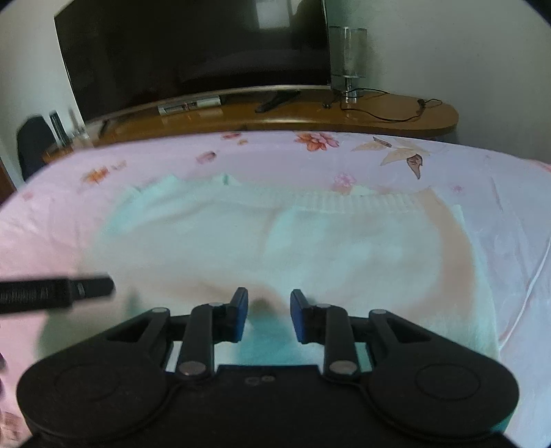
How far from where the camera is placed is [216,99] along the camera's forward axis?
847 millimetres

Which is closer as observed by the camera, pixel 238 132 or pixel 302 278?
pixel 302 278

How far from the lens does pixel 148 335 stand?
70 millimetres

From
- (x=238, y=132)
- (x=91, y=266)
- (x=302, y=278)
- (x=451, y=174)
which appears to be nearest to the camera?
(x=302, y=278)

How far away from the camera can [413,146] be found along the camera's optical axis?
34.5 centimetres

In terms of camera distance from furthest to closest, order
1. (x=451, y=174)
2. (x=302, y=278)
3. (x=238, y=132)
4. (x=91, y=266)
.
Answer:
(x=238, y=132) → (x=451, y=174) → (x=91, y=266) → (x=302, y=278)

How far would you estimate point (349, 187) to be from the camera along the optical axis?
0.934 feet

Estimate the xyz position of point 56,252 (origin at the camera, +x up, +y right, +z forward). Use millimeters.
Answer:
(-25, -288, 260)

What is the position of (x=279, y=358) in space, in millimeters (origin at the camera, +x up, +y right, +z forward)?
(-80, 7, 151)

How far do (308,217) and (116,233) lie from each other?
0.219 m

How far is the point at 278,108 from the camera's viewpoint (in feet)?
2.479

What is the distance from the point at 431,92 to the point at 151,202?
110.0cm

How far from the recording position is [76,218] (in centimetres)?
30.9

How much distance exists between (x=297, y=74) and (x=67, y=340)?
0.863 metres

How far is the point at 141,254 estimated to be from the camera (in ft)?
0.772

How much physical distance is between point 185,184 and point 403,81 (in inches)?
38.75

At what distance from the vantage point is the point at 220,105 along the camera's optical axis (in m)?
0.864

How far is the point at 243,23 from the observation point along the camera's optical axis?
61.3 centimetres

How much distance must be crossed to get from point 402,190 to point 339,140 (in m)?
0.145

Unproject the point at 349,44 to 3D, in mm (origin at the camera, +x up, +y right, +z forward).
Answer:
(662, 281, 683)

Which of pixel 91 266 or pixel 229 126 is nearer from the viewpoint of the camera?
pixel 91 266

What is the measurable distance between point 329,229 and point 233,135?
0.285 metres

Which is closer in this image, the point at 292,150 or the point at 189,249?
the point at 189,249
